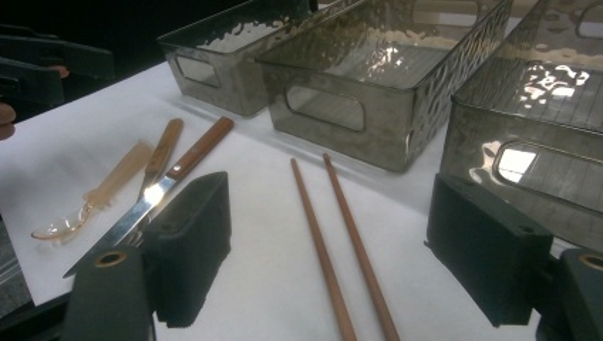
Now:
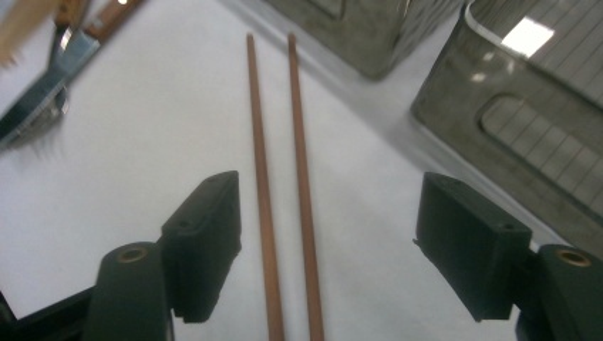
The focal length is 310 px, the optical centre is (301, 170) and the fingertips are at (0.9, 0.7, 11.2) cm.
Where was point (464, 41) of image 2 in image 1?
[462, 117]
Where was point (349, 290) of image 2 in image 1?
out of view
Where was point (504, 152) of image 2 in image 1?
[523, 191]
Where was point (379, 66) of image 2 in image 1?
[400, 161]
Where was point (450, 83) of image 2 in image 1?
[460, 149]
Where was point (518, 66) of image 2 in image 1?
[513, 119]
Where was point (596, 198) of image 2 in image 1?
out of view
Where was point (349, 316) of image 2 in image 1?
out of view
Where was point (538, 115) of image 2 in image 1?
[555, 150]
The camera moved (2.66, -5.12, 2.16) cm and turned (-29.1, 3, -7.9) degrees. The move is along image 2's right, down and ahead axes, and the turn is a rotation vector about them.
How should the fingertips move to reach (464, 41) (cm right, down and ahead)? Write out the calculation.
Match in image 1: (462, 117)
Lens distortion: small
Without the rotation = (462, 117) rotated by (29.1, -3, 7.9) degrees = (495, -43)
Shift in y = -43 - 41 = -84 px
Pixels from centre = -43 - 170 = -213 px
Depth = (focal length × move down - pixels from centre × move ahead) / shift = (310 × (-5.12) - (-213) × 2.16) / (-84) = (-1587.2 - (-460.08)) / (-84) = -1127.12 / (-84) = 13.4 cm
Right of the camera = (x - centre x) × depth / focal length = (464 - 301) × 13.4 / 310 = 7.0 cm
Down from the camera = (y - centre y) × depth / focal length = (41 - 170) × 13.4 / 310 = -5.6 cm
From the fingertips = (right, down, depth) - fingertips = (7.0, -5.6, 13.4) - (0.9, 0.7, 11.2) = (6.1, -6.3, 2.2) cm
Would closing now pinch that exact spot? no
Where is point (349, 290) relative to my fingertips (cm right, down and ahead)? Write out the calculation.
Match in image 1: out of view, so can't triangulate
Estimated depth ≈ 16.4 cm
Right of the camera = (x - centre x) × depth / focal length = (349 - 301) × 16.4 / 310 = 2.5 cm
Down from the camera = (y - centre y) × depth / focal length = (290 - 170) × 16.4 / 310 = 6.3 cm
From the fingertips = (right, down, depth) - fingertips = (2.5, 6.3, 16.4) - (0.9, 0.7, 11.2) = (1.6, 5.6, 5.2) cm
Would closing now pinch that exact spot? no
